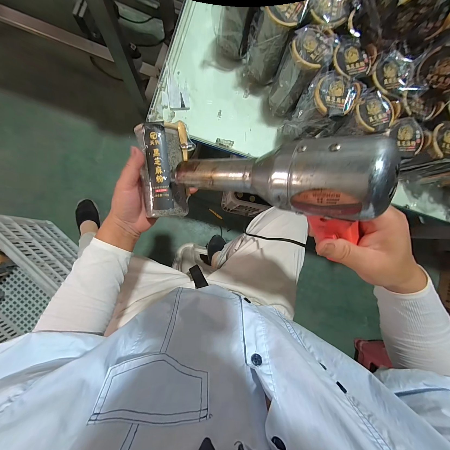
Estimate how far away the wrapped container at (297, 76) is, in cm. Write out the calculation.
Edge pixels: (315, 26), (280, 117)
Actual size ≈ 18.0 cm
Apparent size = √((315 − 280)² + (117 − 26)²) = 97 px
Focal length ≈ 210 px
Distance = focal length × actual size ÷ apparent size = 210 × 18.0 ÷ 97 = 39.0 cm
